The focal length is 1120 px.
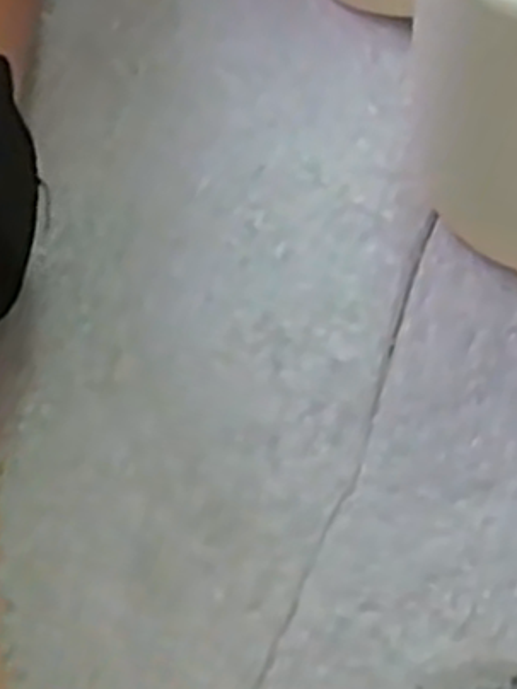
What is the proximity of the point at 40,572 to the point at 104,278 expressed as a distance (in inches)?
1.92

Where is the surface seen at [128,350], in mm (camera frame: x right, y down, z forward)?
(-20, 1, 175)

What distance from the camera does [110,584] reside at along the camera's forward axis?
156 millimetres

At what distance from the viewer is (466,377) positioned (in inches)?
6.48

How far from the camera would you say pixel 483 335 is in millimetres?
168

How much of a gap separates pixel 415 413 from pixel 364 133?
0.178 ft

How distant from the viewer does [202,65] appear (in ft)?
0.687

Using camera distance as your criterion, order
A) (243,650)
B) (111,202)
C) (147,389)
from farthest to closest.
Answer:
(111,202), (147,389), (243,650)

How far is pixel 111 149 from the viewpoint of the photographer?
19.8cm

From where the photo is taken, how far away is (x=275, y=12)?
21.6 cm

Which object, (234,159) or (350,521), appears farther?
(234,159)

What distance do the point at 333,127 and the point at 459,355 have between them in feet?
0.166

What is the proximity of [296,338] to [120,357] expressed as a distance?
0.089ft

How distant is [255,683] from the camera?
5.81 inches

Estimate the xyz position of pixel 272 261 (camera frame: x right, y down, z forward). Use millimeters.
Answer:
(2, -13, 180)

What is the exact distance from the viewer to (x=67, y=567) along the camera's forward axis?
0.518ft

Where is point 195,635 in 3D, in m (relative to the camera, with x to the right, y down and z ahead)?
(-0.008, 0.038, 0.151)

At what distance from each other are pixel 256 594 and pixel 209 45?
10.8 cm

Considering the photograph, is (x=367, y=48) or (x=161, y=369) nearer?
(x=161, y=369)

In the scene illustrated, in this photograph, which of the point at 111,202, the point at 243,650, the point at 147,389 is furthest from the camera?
the point at 111,202

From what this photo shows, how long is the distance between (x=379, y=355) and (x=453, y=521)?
0.028 metres

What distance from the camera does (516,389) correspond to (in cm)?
16.3

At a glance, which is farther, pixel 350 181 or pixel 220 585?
pixel 350 181
